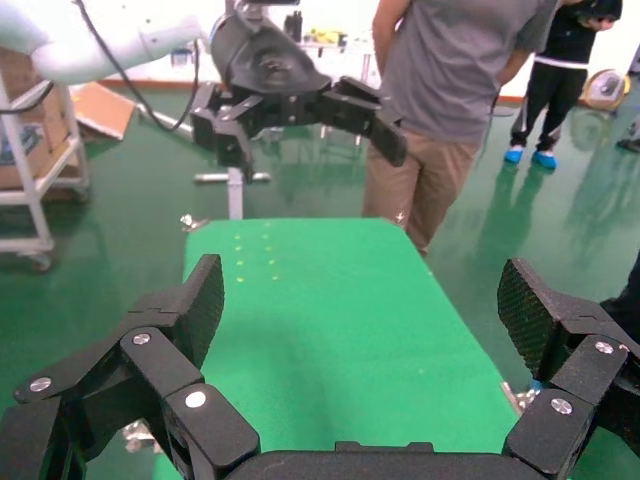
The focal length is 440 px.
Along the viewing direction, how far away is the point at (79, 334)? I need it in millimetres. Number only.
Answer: 1423
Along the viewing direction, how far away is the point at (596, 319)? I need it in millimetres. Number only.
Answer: 110
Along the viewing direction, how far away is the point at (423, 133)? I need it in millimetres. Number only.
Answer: 1153
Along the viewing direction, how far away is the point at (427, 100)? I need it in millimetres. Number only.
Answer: 1090
